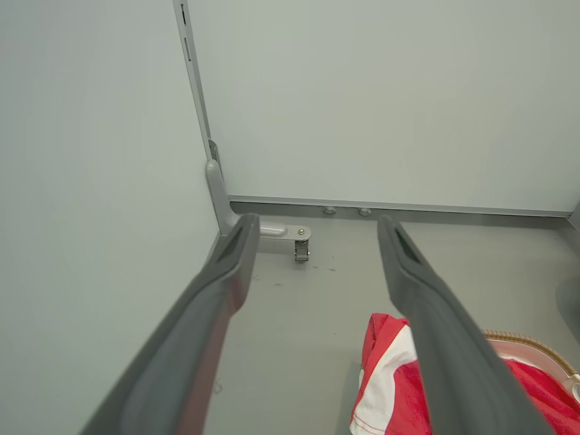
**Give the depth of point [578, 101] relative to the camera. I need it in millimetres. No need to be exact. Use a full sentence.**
The range from the camera to point [578, 101] is 543 millimeters.

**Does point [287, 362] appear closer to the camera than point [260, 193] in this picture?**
yes

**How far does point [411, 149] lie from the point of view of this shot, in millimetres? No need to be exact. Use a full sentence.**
From where the picture was taken, point [411, 149] is about 650 millimeters away.

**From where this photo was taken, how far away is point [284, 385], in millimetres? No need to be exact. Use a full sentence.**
As far as I can tell, point [284, 385] is 512 millimeters from the camera.

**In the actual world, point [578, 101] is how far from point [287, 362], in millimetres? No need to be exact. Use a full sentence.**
The Euclidean distance from point [578, 101] to point [287, 362] measures 781 millimeters.

